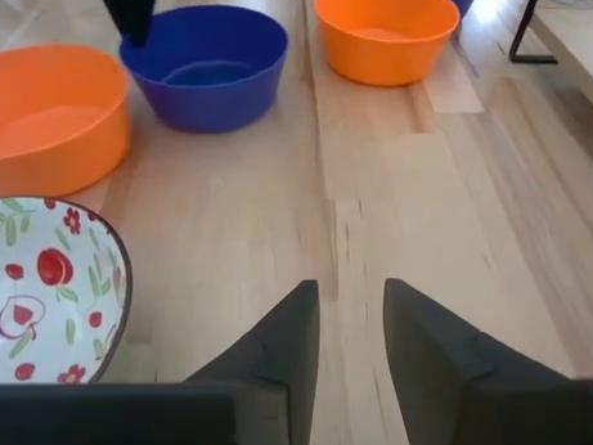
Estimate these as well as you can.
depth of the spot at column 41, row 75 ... 298 mm
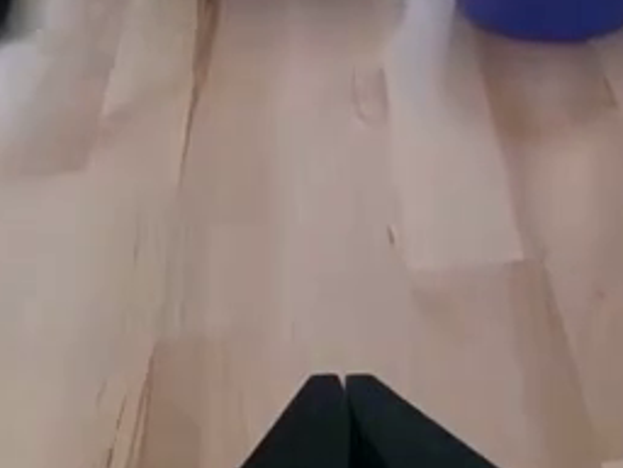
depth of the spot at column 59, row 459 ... 256 mm
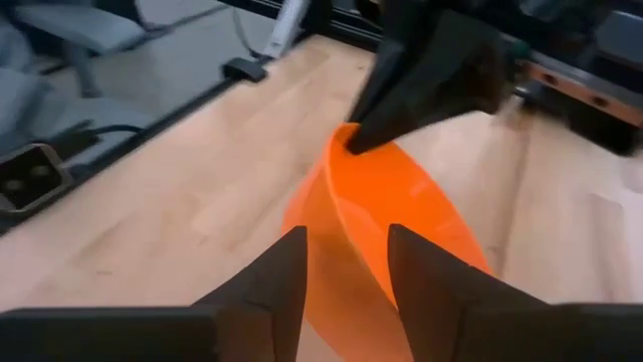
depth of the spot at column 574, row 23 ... 124 mm
